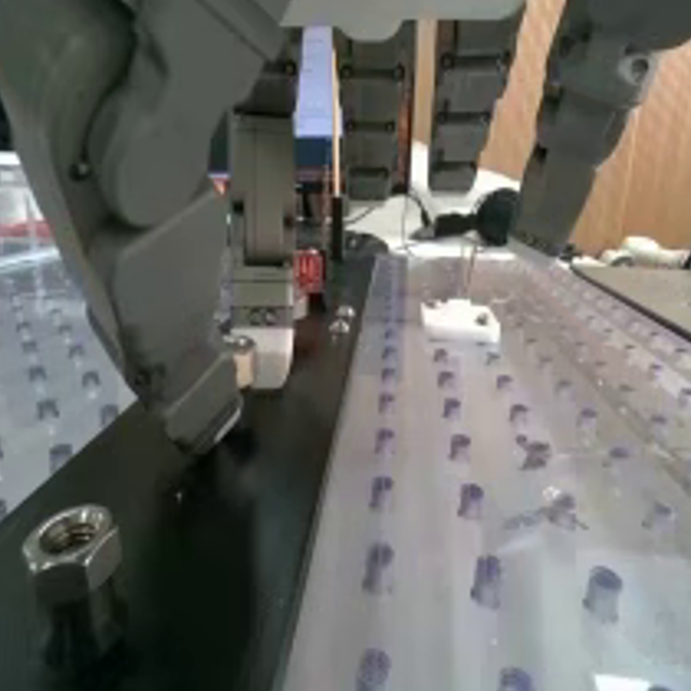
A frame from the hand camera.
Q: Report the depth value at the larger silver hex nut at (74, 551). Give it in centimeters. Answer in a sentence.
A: From where the picture was taken, the larger silver hex nut at (74, 551) is about 7.6 centimeters away.
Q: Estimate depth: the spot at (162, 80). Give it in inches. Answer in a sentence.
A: From the viewpoint of this photo, the spot at (162, 80) is 2.4 inches away.
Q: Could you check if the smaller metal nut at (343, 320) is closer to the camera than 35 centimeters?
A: Yes.
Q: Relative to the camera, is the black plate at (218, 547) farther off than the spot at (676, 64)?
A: No.
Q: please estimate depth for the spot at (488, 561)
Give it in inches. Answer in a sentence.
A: The camera sees the spot at (488, 561) at a depth of 4.1 inches.
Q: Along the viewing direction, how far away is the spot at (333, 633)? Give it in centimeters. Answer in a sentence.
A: Looking through the camera, the spot at (333, 633) is about 8.7 centimeters away.
